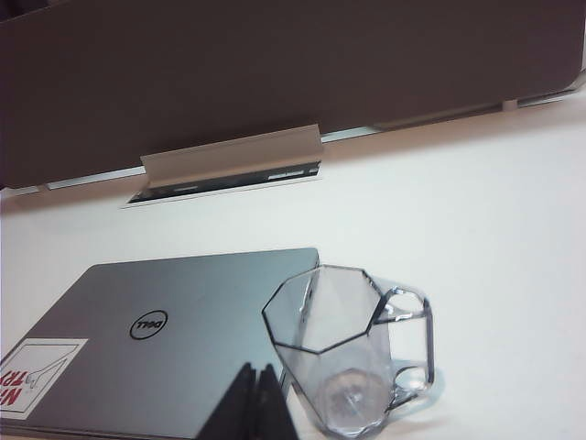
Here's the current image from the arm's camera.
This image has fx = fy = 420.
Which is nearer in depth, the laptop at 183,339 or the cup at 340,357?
It looks like the cup is nearer.
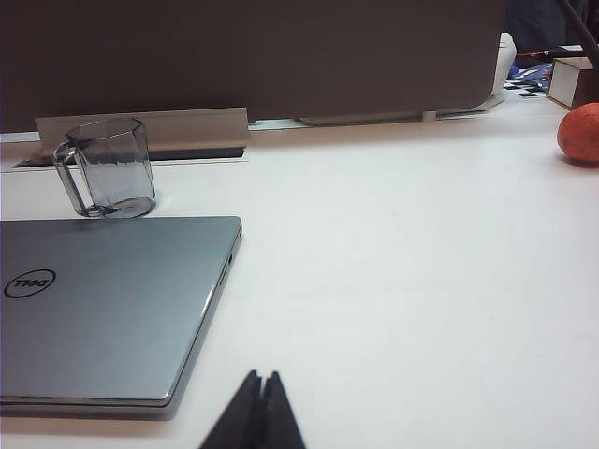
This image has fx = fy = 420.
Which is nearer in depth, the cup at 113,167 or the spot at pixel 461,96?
It looks like the cup at 113,167 is nearer.
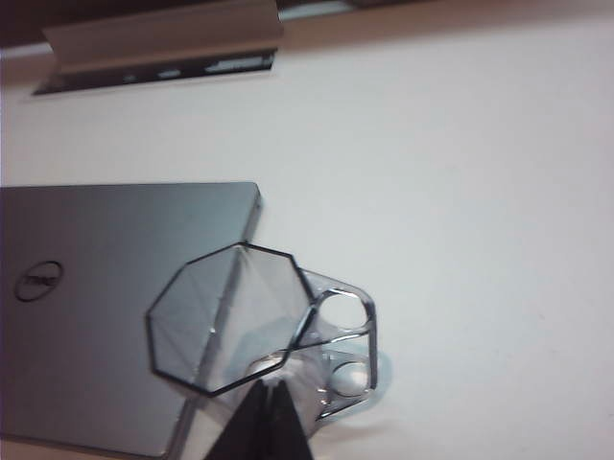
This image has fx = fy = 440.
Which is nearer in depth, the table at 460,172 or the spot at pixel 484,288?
It looks like the spot at pixel 484,288 is nearer.
